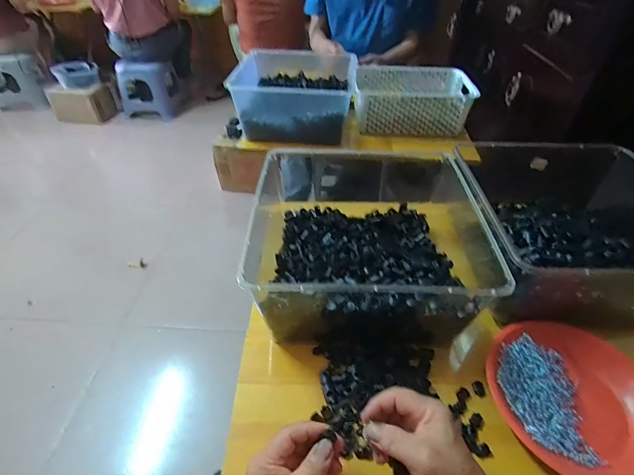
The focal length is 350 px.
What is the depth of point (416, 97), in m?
0.910
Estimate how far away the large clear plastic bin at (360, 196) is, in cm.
52.2
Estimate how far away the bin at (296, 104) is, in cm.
93.8
